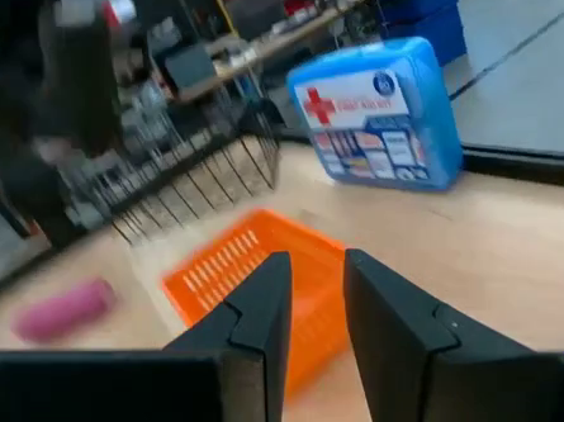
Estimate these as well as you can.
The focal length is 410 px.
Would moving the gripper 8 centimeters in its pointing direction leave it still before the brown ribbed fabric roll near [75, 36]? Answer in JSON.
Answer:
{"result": true}
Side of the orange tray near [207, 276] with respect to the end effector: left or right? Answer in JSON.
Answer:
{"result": "left"}
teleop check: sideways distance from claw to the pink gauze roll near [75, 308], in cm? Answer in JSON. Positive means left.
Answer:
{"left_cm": 23.0}
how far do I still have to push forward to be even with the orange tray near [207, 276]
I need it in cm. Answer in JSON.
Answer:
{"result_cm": 21.5}
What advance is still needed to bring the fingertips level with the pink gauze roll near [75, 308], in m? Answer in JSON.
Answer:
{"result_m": 0.280}
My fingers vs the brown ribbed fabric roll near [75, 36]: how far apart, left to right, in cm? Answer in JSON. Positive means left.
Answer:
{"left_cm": 13.0}
